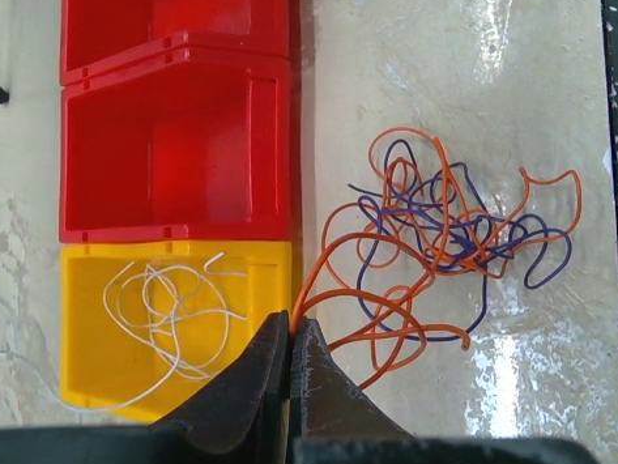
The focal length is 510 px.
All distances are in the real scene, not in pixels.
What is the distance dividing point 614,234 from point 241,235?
0.211 metres

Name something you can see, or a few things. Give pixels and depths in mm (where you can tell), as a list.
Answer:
- red bins (268, 152): 335 mm
- cables (451, 237)
- yellow bin (177, 252): 321 mm

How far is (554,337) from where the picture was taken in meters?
0.269

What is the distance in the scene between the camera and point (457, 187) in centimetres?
30.1

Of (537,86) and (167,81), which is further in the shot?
(167,81)

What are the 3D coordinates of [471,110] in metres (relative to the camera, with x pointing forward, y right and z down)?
(0.299, 0.096, -0.072)

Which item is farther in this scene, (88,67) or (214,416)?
(88,67)

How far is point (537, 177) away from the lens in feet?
0.910

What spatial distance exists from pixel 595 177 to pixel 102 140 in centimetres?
35.2

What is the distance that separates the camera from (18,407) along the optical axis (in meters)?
0.566

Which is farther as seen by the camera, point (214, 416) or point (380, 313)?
point (380, 313)

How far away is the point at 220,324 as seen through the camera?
1.301 ft

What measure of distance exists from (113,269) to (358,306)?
20.3 cm

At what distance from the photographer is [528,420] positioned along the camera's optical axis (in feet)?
0.899

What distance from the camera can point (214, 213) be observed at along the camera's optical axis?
0.407 m

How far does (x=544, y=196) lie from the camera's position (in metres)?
0.275

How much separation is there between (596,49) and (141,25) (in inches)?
14.16

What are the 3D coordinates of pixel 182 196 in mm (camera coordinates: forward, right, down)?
(428, -105, -29)
